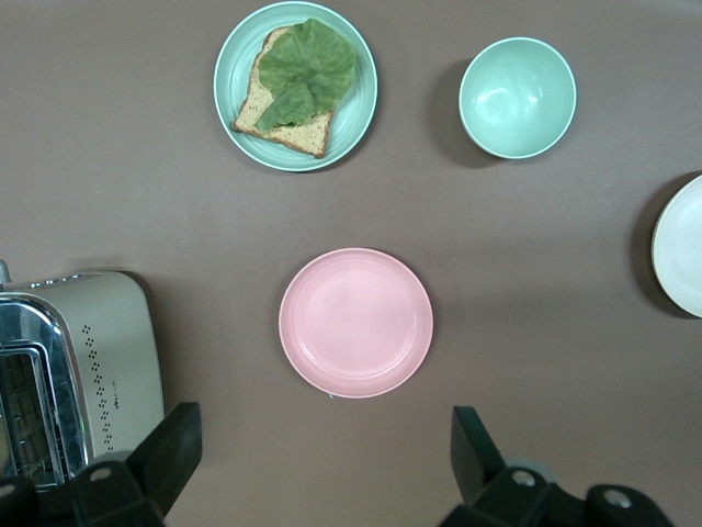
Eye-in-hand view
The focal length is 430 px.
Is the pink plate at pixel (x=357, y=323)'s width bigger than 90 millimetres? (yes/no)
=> yes
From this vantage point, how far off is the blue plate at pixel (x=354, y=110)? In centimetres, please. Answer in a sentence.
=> The blue plate at pixel (x=354, y=110) has a depth from the camera of 52.6 centimetres.
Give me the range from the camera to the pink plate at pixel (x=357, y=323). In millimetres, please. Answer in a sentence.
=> From the lens, the pink plate at pixel (x=357, y=323) is about 566 millimetres away.
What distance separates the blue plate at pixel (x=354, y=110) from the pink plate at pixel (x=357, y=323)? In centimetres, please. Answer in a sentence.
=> The Euclidean distance from the blue plate at pixel (x=354, y=110) to the pink plate at pixel (x=357, y=323) measures 27.2 centimetres.
